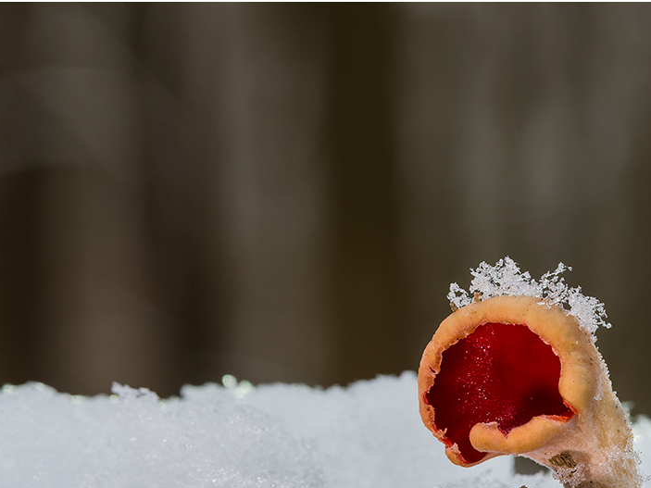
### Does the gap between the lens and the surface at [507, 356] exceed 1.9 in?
yes

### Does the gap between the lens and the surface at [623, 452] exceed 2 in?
yes

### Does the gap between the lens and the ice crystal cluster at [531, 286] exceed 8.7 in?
no

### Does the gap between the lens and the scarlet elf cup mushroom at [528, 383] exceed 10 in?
no

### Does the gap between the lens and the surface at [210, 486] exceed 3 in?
yes

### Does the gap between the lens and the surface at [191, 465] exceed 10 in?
no

